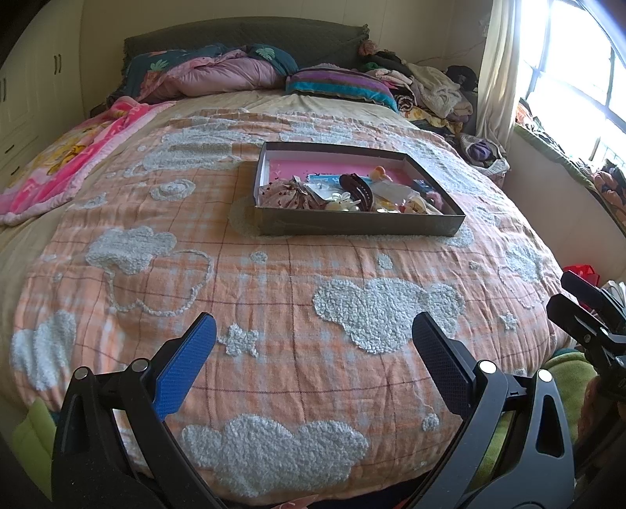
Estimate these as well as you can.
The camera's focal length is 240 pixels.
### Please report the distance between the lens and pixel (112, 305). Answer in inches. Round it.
Looks like 7 inches.

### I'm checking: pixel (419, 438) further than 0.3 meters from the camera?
no

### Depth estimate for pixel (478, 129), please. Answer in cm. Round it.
Around 138 centimeters.

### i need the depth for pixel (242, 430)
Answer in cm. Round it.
Maybe 14 centimeters.

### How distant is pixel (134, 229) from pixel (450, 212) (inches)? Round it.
I get 19 inches.

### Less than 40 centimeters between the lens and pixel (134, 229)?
yes

